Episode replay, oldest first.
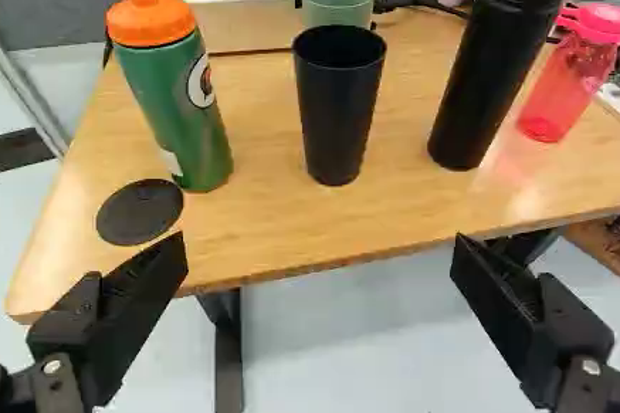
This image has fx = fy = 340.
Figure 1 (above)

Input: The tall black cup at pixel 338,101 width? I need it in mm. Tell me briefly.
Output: About 75mm across.
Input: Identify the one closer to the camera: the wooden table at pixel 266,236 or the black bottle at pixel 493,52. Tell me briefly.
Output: It looks like the black bottle is nearer.
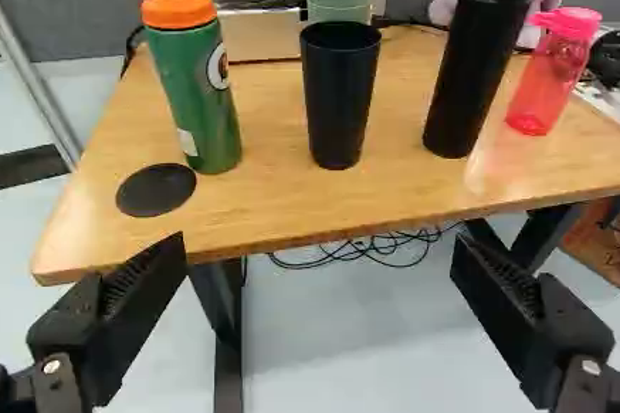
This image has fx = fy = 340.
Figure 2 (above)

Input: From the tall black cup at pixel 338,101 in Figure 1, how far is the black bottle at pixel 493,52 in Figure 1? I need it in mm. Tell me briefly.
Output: 155mm or so.
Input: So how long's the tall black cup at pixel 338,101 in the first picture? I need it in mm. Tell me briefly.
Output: About 180mm.
